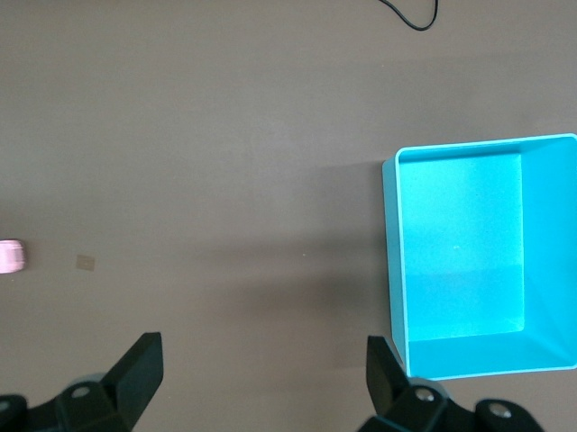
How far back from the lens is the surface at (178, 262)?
In camera coordinates, the surface at (178, 262) has a depth of 56.4 centimetres.
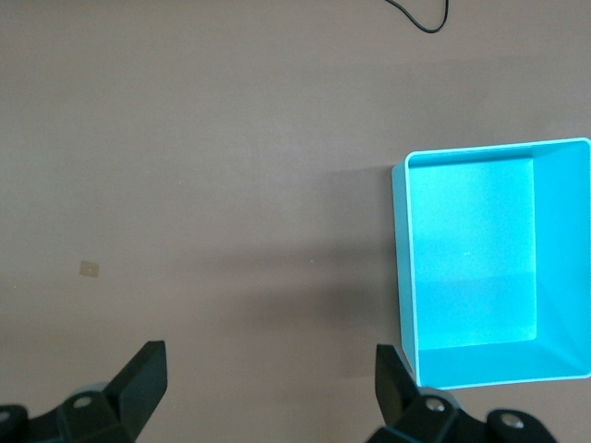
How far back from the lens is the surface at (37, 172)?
In camera coordinates, the surface at (37, 172) has a depth of 55.4 centimetres.
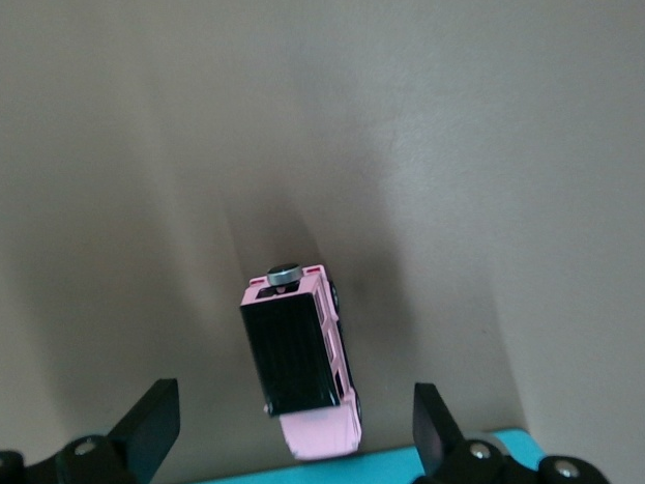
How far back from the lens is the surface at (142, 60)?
In camera coordinates, the surface at (142, 60) has a depth of 25.9 centimetres.
